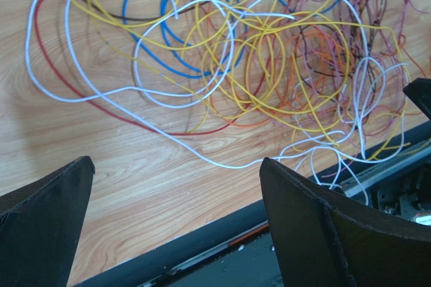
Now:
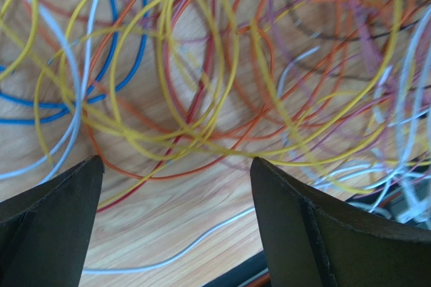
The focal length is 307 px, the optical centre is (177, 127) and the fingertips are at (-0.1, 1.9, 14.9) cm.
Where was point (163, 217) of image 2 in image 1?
[231, 151]
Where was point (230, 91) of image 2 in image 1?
[274, 88]
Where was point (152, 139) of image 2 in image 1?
[237, 102]
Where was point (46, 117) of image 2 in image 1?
[196, 76]
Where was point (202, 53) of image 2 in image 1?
[265, 66]
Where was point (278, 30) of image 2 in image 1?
[298, 64]
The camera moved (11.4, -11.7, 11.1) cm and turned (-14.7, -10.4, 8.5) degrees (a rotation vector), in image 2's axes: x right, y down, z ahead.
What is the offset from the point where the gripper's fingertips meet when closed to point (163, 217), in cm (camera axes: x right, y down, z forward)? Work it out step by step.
Match in image 1: (231, 151)
Lens distortion: small
Without the rotation = (231, 151) rotated by (14.7, 10.4, -8.5) degrees = (290, 58)
Disparity in y = 58 - 217 = -159 px
Pixels from centre = 58 - 127 = -69 px
Depth = (focal length * move down - pixels from centre * move ahead) / disparity = (307 * (-11.7) - (-69) * 11.1) / (-159) = (-3591.9 - (-765.9)) / (-159) = -2826 / (-159) = 17.8 cm
Right of the camera = (x - centre x) * depth / focal length = (163 - 177) * 17.8 / 307 = -0.8 cm
Down from the camera = (y - centre y) * depth / focal length = (217 - 127) * 17.8 / 307 = 5.2 cm
From the fingertips = (right, down, depth) - fingertips = (-0.8, 5.2, 17.8) - (-0.1, 1.9, 14.9) = (-0.7, 3.3, 2.9) cm
Would closing now pinch that exact spot? no
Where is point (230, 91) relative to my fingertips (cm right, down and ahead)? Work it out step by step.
Match in image 1: (274, 88)
Lens distortion: small
Without the rotation = (274, 88) rotated by (14.7, 10.4, -8.5) degrees = (336, -25)
Disparity in y = -25 - 91 = -116 px
Pixels from centre = -25 - 127 = -152 px
Depth = (focal length * move down - pixels from centre * move ahead) / disparity = (307 * (-11.7) - (-152) * 11.1) / (-116) = (-3591.9 - (-1687.2)) / (-116) = -1904.7 / (-116) = 16.4 cm
Right of the camera = (x - centre x) * depth / focal length = (230 - 177) * 16.4 / 307 = 2.8 cm
Down from the camera = (y - centre y) * depth / focal length = (91 - 127) * 16.4 / 307 = -1.9 cm
From the fingertips = (right, down, depth) - fingertips = (2.8, -1.9, 16.4) - (-0.1, 1.9, 14.9) = (2.9, -3.8, 1.5) cm
Would closing now pinch that exact spot? no
